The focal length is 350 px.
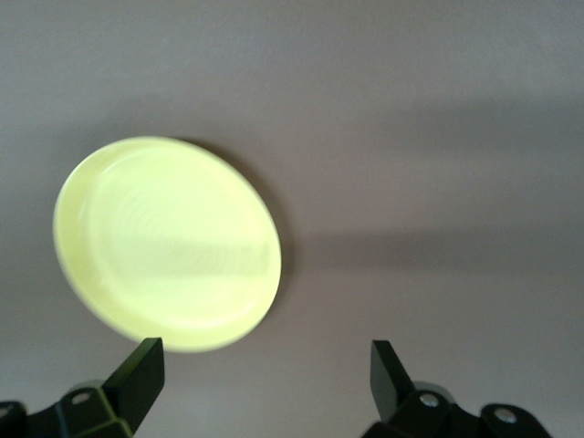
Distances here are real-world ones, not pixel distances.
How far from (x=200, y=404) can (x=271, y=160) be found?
0.267 metres

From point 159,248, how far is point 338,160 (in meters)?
0.164

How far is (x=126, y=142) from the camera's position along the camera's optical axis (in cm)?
25.4

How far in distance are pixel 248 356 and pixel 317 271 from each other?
0.370 ft

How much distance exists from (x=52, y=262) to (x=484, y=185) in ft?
1.196

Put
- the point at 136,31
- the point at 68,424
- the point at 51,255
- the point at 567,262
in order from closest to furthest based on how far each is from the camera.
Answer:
the point at 68,424 → the point at 136,31 → the point at 567,262 → the point at 51,255

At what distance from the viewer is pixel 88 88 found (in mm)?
255

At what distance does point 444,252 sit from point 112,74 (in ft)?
0.906

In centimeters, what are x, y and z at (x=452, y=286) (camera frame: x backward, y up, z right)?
(-27.8, -5.2, 12.5)

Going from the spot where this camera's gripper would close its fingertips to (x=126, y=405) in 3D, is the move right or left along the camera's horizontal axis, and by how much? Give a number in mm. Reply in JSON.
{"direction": "left", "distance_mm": 45}

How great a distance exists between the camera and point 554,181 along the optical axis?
0.240 meters

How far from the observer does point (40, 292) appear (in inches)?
13.02

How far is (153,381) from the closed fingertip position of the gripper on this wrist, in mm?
51

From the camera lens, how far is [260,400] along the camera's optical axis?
0.347 meters

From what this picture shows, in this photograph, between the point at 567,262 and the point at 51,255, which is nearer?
the point at 567,262

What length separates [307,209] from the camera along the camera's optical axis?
0.269m

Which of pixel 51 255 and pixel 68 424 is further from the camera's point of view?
pixel 51 255

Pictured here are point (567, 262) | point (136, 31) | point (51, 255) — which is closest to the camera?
point (136, 31)

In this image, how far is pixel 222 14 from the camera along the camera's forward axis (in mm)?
227

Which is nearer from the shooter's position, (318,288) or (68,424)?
(68,424)

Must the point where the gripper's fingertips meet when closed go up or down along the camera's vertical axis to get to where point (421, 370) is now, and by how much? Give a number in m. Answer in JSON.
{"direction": "down", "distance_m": 0.073}

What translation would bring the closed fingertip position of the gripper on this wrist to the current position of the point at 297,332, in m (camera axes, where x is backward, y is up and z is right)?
(-0.148, -0.039, 0.014)

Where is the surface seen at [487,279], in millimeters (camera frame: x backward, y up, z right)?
(-272, -46, 150)

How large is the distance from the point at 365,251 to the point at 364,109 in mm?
106

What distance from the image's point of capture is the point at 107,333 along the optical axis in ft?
1.115

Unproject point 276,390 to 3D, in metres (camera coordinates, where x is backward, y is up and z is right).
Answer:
(-0.339, -0.164, -0.017)

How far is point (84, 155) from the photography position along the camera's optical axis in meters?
0.275
